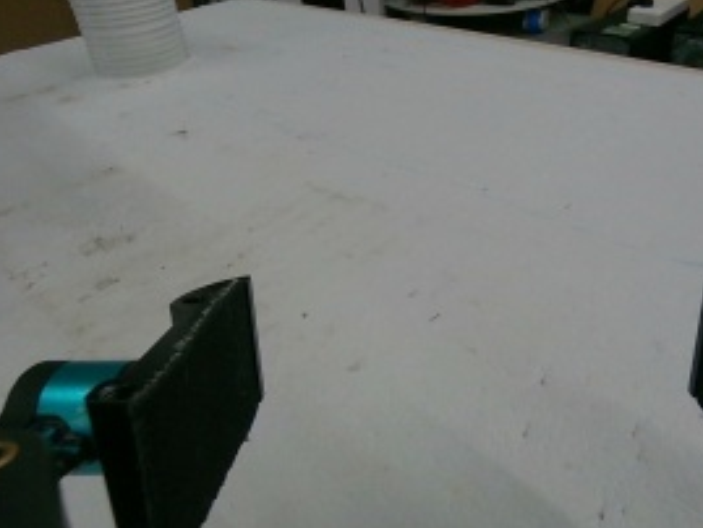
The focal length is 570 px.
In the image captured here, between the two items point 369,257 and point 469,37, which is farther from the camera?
point 469,37

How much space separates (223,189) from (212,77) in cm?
18.1

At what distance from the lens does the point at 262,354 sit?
0.185 m

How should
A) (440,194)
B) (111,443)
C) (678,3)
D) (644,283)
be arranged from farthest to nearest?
(678,3) > (440,194) > (644,283) > (111,443)

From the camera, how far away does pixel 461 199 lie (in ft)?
0.808

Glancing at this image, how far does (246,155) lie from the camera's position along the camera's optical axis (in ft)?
1.012

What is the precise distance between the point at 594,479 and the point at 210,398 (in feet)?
0.328

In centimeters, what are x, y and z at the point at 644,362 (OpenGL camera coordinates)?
(8.7, -2.9, -16.0)

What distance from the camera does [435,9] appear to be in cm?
260.4

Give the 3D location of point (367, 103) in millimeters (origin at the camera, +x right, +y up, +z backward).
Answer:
(10, 98, -352)

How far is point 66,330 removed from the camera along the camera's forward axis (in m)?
0.207

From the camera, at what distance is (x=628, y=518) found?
0.124m

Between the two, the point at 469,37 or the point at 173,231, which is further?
the point at 469,37

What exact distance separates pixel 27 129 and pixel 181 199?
166 mm

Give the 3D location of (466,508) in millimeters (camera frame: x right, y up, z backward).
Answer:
(28, -59, -132)

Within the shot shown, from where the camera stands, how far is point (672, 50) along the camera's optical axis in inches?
55.66

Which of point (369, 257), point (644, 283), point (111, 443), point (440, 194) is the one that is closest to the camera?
point (111, 443)

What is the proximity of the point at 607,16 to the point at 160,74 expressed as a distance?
1379mm

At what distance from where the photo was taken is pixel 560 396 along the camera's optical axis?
0.154 metres

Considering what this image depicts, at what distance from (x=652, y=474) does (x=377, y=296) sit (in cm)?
10.3

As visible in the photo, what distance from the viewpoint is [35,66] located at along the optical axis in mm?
499

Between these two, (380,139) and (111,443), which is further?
(380,139)

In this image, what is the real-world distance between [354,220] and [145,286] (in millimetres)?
85
